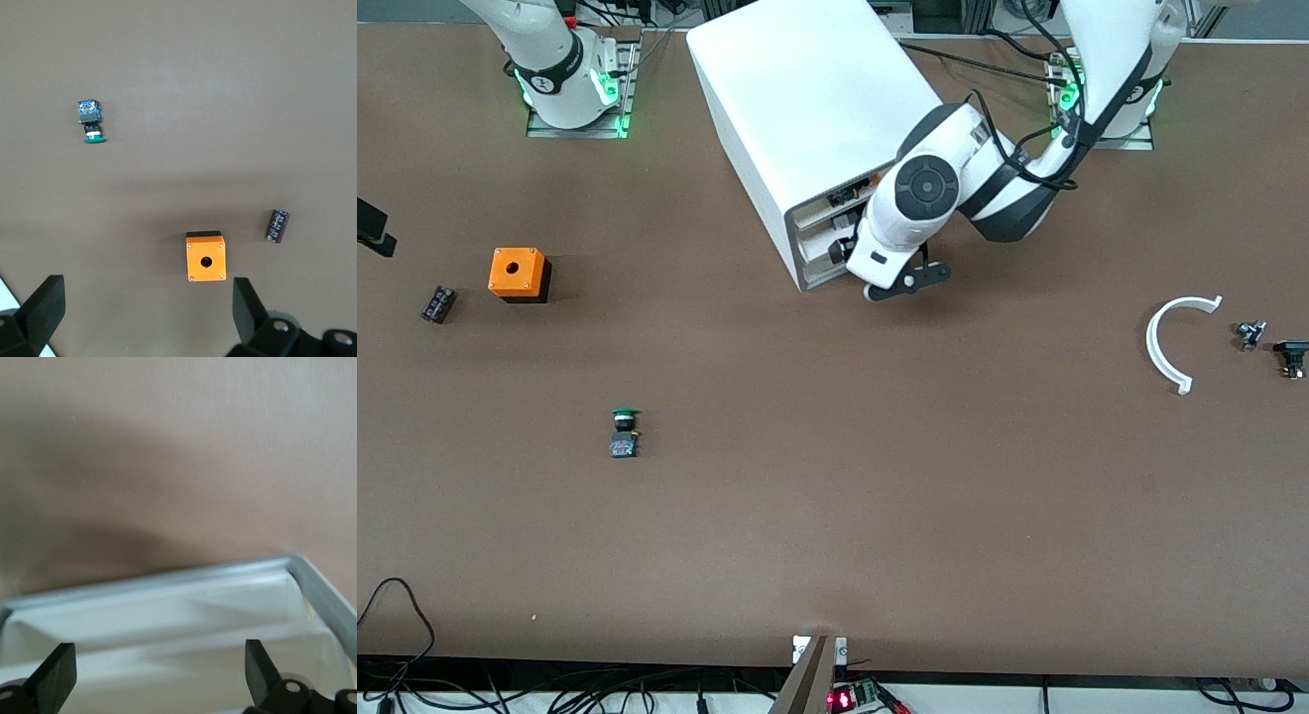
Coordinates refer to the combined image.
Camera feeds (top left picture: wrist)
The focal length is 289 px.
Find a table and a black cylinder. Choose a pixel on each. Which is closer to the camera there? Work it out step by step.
Table: at (147, 311), depth ≈ 63.8 cm
Black cylinder: at (277, 225), depth ≈ 56.5 cm
Compare the depths: 56.5 < 63.8
Closer: black cylinder
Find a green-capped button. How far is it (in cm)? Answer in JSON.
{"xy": [89, 123], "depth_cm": 55.1}
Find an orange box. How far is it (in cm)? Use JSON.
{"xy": [207, 257], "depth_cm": 56.6}
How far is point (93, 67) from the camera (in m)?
0.552
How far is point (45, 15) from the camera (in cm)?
53.9
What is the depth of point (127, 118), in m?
0.565
